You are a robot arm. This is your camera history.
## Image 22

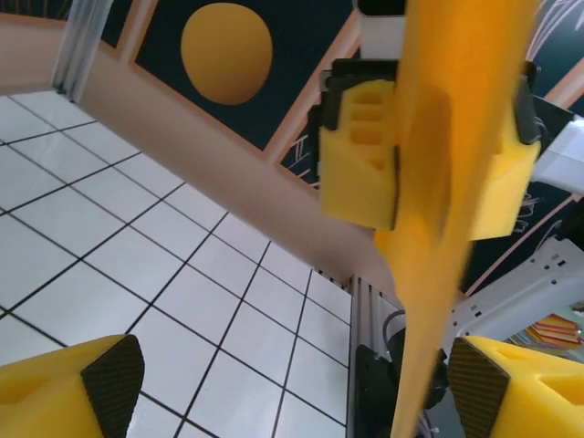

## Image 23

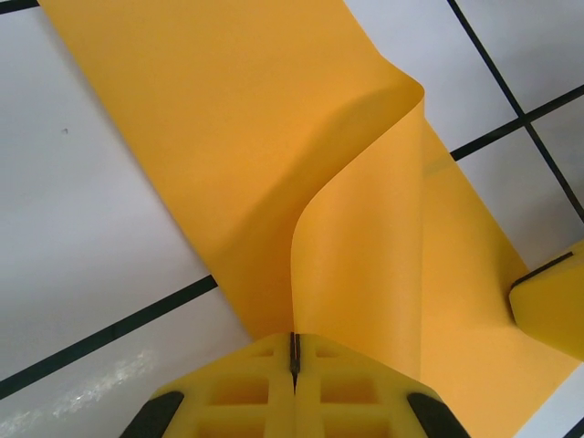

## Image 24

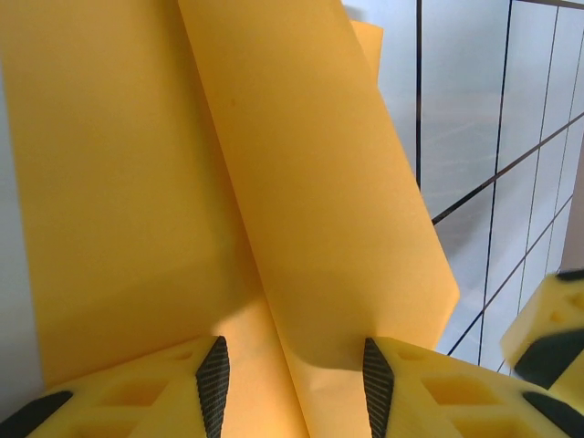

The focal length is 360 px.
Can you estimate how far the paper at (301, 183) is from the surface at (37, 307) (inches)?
2.4 inches.
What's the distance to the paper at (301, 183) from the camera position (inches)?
3.5 inches.
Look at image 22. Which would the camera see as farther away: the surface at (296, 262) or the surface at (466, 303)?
The surface at (296, 262).
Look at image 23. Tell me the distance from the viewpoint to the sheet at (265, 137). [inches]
4.6 inches.
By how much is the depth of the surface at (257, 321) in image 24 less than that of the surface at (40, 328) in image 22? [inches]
9.7 inches.
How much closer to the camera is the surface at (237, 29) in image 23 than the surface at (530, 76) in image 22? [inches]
1.4 inches.
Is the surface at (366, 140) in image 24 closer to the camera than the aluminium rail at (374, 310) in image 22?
Yes.
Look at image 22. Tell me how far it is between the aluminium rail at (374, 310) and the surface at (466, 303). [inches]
12.1 inches.
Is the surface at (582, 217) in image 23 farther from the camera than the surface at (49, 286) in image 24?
Yes.
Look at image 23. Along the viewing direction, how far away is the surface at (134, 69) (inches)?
4.4 inches.
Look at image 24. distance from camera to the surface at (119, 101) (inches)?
2.7 inches.
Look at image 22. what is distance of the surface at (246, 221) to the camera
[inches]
28.3 inches.
